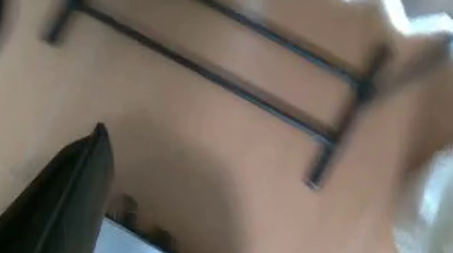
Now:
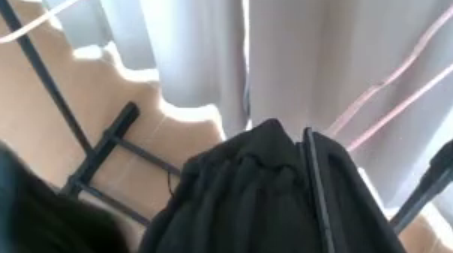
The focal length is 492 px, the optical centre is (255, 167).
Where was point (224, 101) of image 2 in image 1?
out of view
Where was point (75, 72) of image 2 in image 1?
out of view
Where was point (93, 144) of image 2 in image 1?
out of view
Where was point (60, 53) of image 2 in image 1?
out of view
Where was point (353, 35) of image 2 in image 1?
out of view
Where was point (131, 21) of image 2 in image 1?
out of view
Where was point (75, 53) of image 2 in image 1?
out of view
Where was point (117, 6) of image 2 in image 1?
out of view
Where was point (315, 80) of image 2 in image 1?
out of view
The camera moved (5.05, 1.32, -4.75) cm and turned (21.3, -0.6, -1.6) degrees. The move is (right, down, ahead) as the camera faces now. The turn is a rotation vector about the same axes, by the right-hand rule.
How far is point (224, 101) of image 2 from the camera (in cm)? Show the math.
In image 1: out of view, so can't triangulate
Depth ≈ 122.8 cm
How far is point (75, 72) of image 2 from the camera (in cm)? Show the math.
In image 1: out of view, so can't triangulate
Depth ≈ 149.2 cm
